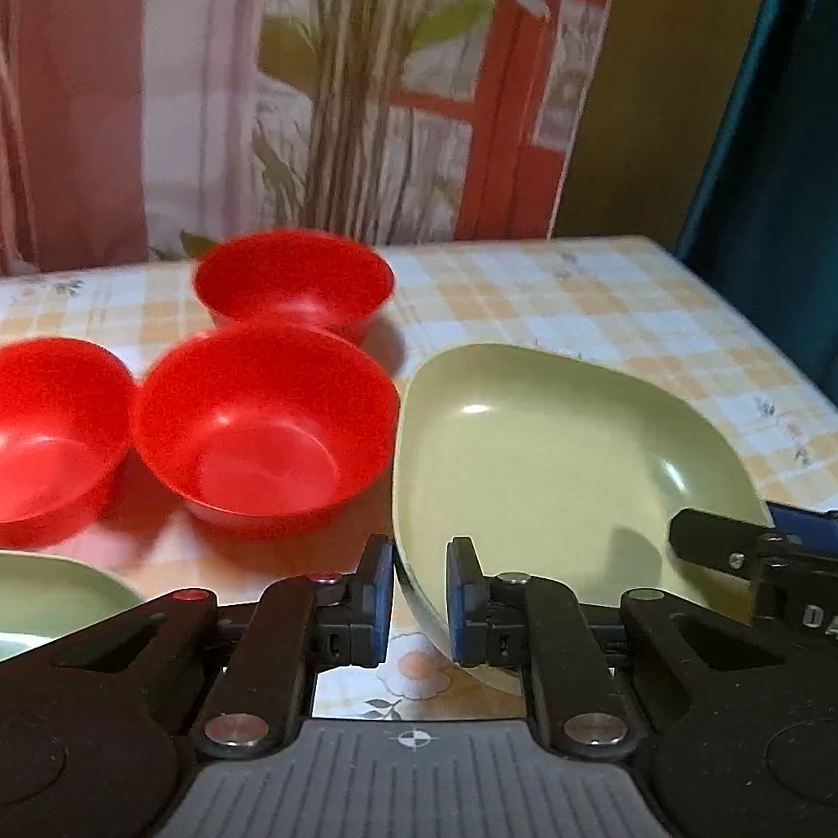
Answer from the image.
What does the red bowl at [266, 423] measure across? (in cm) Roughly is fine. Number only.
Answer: 11
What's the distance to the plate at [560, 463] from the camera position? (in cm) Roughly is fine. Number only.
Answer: 22
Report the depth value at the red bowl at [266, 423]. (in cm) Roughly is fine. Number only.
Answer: 31
